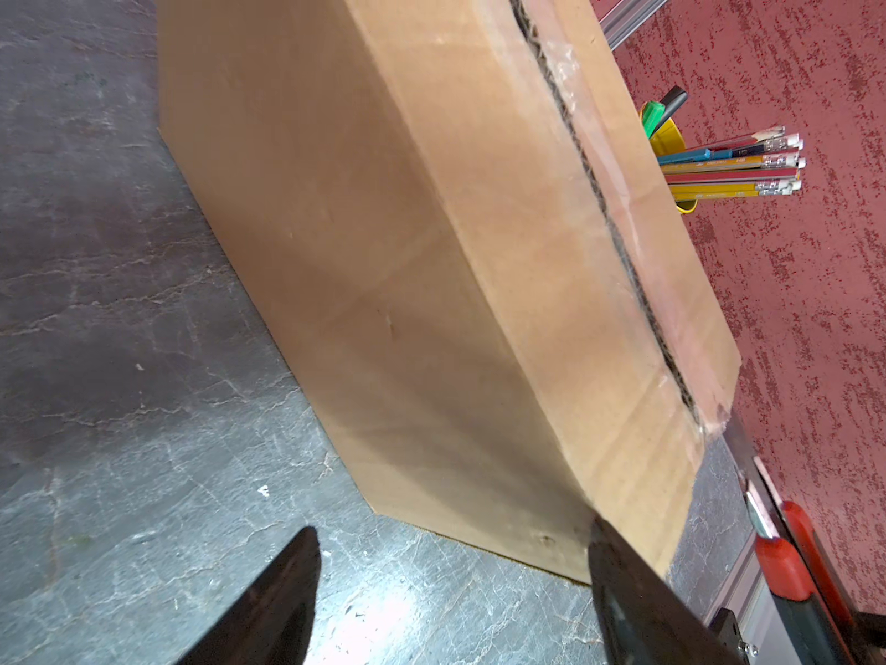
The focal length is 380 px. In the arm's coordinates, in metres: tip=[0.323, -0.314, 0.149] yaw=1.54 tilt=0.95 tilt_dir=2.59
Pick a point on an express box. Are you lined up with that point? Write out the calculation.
Express box: pixel (416, 259)
Where the gripper would land if it went straight down: (301, 502)
Gap right in the image ≈ -0.023 m (measured in the arm's xy plane; from this camera angle, the point appears right of the landing spot)
Gap up in the image ≈ 0.060 m
Image right, in the arm's axes = (cos(yaw), sin(yaw)) = (cos(1.54), sin(1.54)) = (0.031, 1.000)
Image up, in the arm's axes = (-sin(yaw), cos(yaw)) = (-1.000, 0.031)
Move = gap right × image right + gap up × image up = -0.023 × (0.031, 1.000) + 0.060 × (-1.000, 0.031) = (-0.061, -0.021) m
Goal = tip + move = (0.323, -0.314) + (-0.061, -0.021) = (0.262, -0.335) m
Length of the move = √((-0.061)² + (-0.021)²) = 0.065 m
Lined up (within 0.02 m)? 0.065 ≥ 0.02, so no
